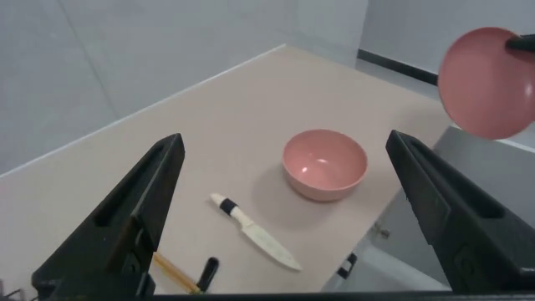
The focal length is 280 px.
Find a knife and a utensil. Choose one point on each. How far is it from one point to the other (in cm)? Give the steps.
Knife: at (261, 237), depth ~ 44.8 cm
Utensil: at (487, 70), depth ~ 45.3 cm
Difference in the image plane ~ 46.5 cm
Depth difference = 45.3 - 44.8 = 0.5 cm
Distance = sqrt(difference in the image plane**2 + depth difference**2) = sqrt(46.5**2 + 0.5**2) = 46.5 cm
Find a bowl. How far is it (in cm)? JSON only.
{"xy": [323, 157], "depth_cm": 55.6}
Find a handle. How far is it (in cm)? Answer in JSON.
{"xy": [227, 205], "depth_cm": 48.9}
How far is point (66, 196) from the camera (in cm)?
53.3
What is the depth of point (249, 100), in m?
0.783
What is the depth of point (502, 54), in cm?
44.1
